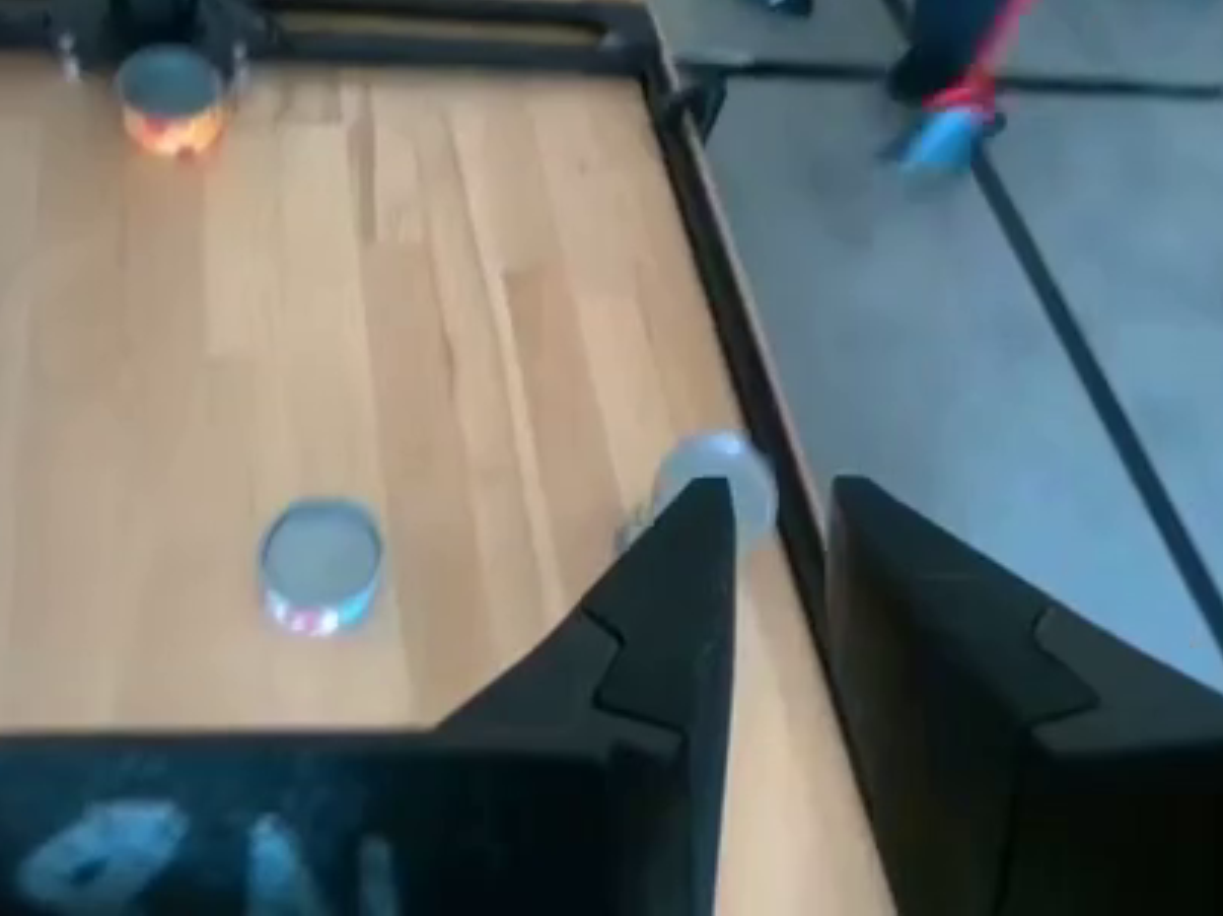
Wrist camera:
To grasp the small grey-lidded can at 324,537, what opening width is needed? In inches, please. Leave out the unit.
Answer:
2.3
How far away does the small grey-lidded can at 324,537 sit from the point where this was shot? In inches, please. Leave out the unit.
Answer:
21.1
